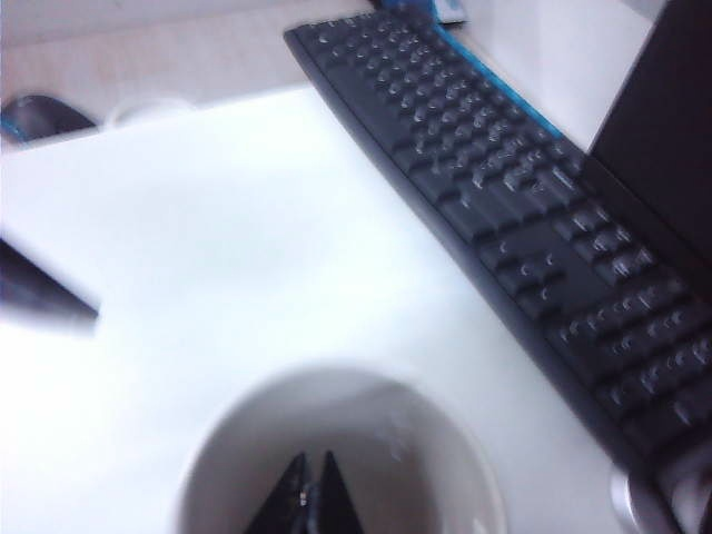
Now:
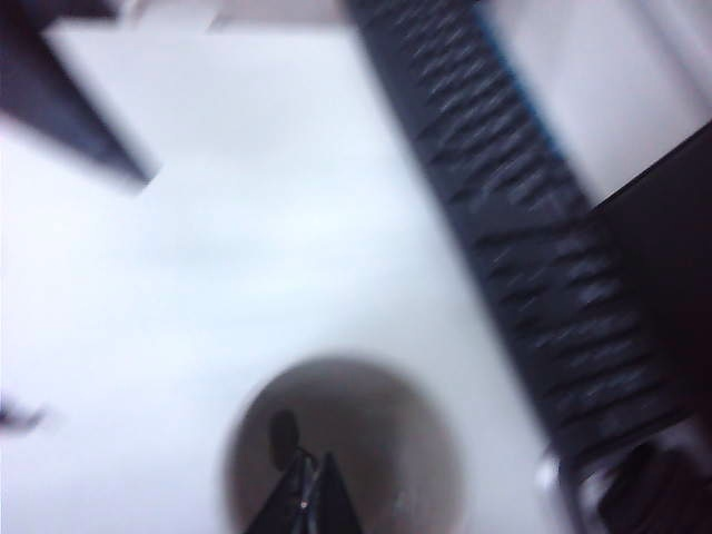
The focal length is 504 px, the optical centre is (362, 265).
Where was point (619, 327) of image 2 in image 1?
[668, 295]
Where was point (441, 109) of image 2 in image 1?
[413, 122]
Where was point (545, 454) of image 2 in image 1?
[615, 467]
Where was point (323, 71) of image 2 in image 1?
[291, 120]
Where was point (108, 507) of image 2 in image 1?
out of view
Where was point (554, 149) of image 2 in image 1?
[546, 132]
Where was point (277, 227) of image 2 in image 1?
[259, 270]
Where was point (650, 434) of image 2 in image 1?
out of view
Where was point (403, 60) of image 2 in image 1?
[366, 89]
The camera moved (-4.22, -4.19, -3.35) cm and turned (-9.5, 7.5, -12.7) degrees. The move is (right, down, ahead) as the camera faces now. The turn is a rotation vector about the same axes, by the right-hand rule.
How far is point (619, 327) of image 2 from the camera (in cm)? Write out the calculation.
Match in image 1: (668, 295)
Lens distortion: small
Without the rotation = (668, 295) rotated by (9.5, -7.5, 12.7) degrees = (579, 268)
Disparity in y = 268 - 327 = -59 px
Pixels from centre = 268 - 265 = 3 px
Depth = (focal length * move down - pixels from centre * move ahead) / disparity = (504 * (-4.19) - 3 * (-3.35)) / (-59) = (-2111.76 - (-10.05)) / (-59) = -2101.71 / (-59) = 35.6 cm
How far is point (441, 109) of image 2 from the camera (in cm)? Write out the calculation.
Match in image 1: (413, 122)
Lens distortion: small
Without the rotation = (413, 122) rotated by (9.5, -7.5, 12.7) degrees = (390, 37)
Disparity in y = 37 - 109 = -72 px
Pixels from centre = 37 - 265 = -228 px
Depth = (focal length * move down - pixels from centre * move ahead) / disparity = (504 * (-4.19) - (-228) * (-3.35)) / (-72) = (-2111.76 - 763.8) / (-72) = -2875.56 / (-72) = 39.9 cm
